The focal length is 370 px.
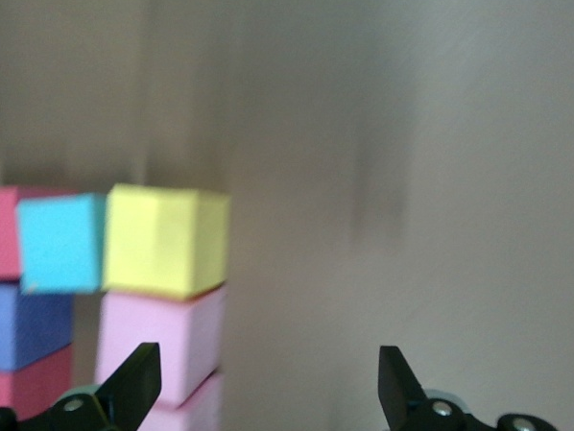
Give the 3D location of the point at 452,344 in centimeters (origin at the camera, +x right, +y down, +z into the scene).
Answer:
(11.4, 8.8, 25.0)

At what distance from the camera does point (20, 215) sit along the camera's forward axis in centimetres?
25.1

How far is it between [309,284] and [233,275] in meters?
0.058

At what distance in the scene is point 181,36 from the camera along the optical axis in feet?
0.949

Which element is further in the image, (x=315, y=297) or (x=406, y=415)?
(x=315, y=297)

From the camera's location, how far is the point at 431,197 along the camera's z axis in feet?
0.829

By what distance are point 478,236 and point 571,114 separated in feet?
0.316

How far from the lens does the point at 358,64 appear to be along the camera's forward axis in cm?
26.2

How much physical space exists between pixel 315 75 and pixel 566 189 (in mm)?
184

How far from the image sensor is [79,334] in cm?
30.9

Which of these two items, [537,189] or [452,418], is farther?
[537,189]

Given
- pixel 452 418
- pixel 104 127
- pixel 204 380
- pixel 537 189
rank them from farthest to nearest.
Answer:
pixel 104 127 → pixel 204 380 → pixel 537 189 → pixel 452 418

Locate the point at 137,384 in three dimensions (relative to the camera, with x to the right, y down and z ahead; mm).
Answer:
(-52, 59, 129)

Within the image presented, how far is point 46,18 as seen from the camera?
31.4 cm

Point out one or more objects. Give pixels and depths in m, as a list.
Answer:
- stacked cubes [161, 278]: 0.229 m

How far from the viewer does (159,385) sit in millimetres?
152

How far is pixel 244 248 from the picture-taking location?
280 millimetres

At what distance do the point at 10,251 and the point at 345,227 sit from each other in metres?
0.230
